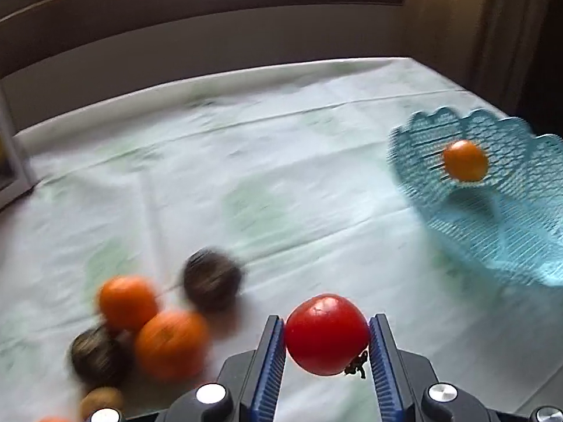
After exchanging the positions of the dark brown fruit located at 212,276 and the small red tomato located at 325,332, would the camera see the small red tomato located at 325,332 as the nearer of the two? -> No
If the rule is 'grab the dark brown fruit located at 212,276 unless it is closer to the camera than the small red tomato located at 325,332', should the dark brown fruit located at 212,276 be grabbed? -> Yes
To line the small red tomato located at 325,332 up horizontally with the dark brown fruit located at 212,276 in the image, which way should it not slide, right or left? -> Right
Leave the leftmost of the two items and take the other. Which one gets taken, the dark brown fruit located at 212,276 or the small red tomato located at 325,332? -> The small red tomato
